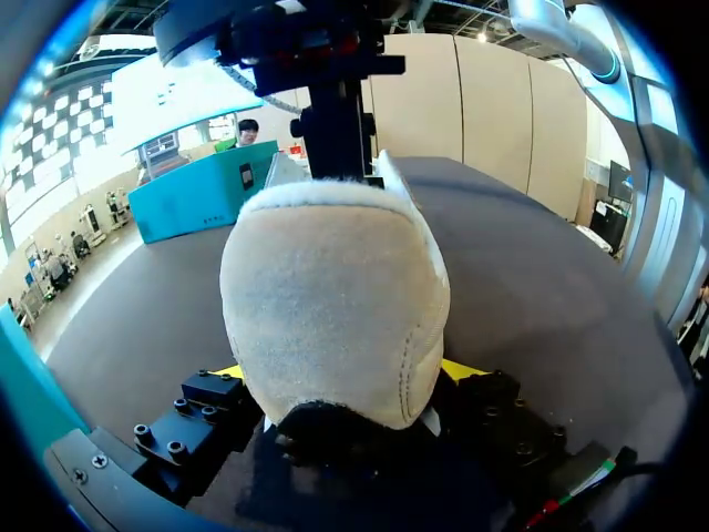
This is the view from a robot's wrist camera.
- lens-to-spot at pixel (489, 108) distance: 58.4 inches
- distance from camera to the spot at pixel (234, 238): 2.0 inches
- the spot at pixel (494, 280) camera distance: 7.7 inches
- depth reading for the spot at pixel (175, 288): 9.3 inches
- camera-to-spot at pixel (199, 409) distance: 2.1 inches
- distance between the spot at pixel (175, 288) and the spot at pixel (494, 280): 14.4 inches
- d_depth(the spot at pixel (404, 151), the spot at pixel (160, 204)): 62.6 inches
